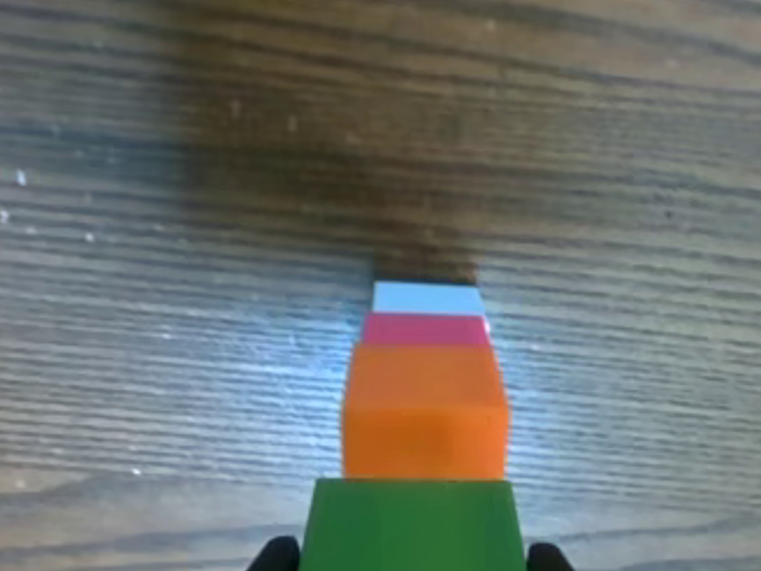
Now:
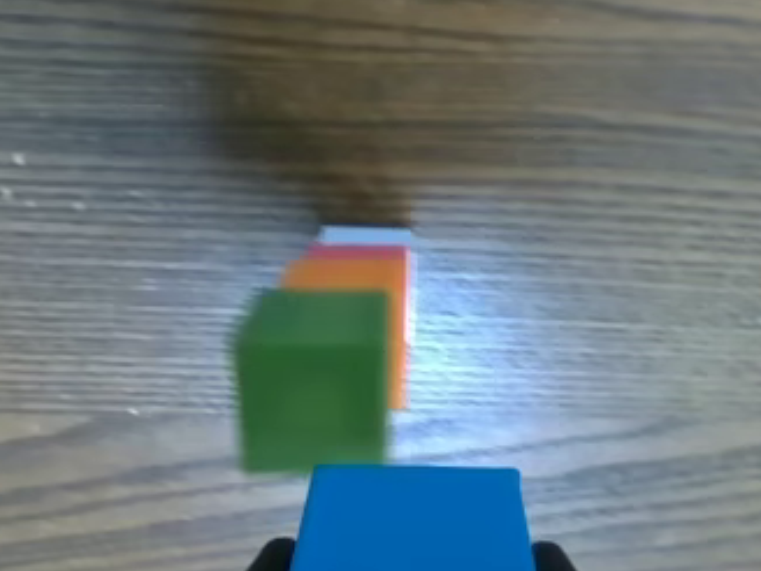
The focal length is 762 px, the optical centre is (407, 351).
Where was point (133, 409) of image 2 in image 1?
[136, 469]
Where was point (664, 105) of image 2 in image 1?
out of view
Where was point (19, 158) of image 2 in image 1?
[22, 178]
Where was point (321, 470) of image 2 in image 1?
on the gripper
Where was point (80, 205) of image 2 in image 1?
[91, 236]
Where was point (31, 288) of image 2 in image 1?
[26, 328]
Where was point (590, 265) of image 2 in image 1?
[678, 344]
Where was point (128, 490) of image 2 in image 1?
[125, 558]
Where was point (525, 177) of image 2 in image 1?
[616, 240]
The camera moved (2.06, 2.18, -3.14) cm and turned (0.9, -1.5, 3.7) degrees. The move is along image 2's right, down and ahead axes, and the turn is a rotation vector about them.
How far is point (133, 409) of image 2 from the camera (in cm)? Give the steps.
Same point in image 1: (136, 469)
Lens distortion: small
With the camera's turn undone = (136, 469) rotated by (-0.9, 1.5, -3.7) degrees = (166, 497)
Parallax in y = 497 - 409 = 88 px
Pixels from centre = 497 - 351 = 146 px
Depth = (focal length * move down - pixels from centre * move ahead) / parallax = (762 * 2.18 - 146 * (-3.14)) / 88 = (1661.16 - (-458.44)) / 88 = 2119.6 / 88 = 24.1 cm
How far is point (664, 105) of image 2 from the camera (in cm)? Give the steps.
Same point in image 1: out of view, so can't triangulate
Depth by eye: about 20.9 cm
